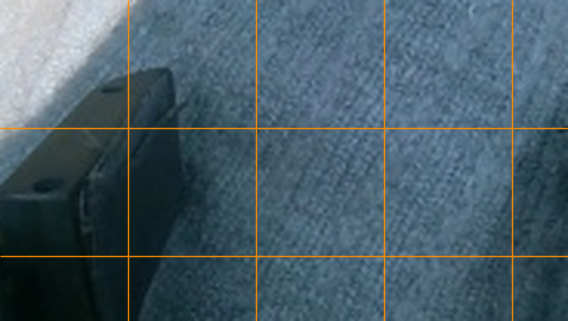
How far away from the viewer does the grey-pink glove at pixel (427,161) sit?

102 millimeters

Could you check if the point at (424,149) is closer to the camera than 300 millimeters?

yes

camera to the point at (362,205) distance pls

101 millimeters

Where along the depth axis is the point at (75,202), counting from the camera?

69 millimeters

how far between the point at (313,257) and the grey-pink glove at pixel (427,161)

23 millimeters

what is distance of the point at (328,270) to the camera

98 millimeters

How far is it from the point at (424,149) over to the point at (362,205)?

13 millimeters

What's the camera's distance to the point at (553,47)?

107 millimeters

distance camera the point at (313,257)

99 millimeters

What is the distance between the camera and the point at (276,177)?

102 millimeters

